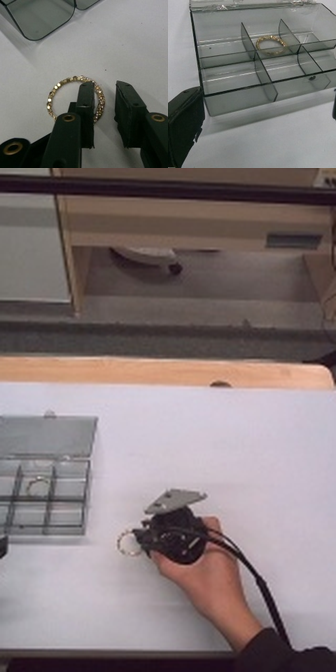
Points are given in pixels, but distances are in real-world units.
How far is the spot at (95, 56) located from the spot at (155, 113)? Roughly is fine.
81 millimetres
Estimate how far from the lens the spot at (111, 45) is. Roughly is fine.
139 millimetres
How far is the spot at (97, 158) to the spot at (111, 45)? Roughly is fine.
95 millimetres
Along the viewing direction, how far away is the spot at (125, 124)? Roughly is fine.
75 millimetres
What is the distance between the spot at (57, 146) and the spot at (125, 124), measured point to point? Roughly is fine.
38 millimetres
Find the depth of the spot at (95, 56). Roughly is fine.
135 millimetres
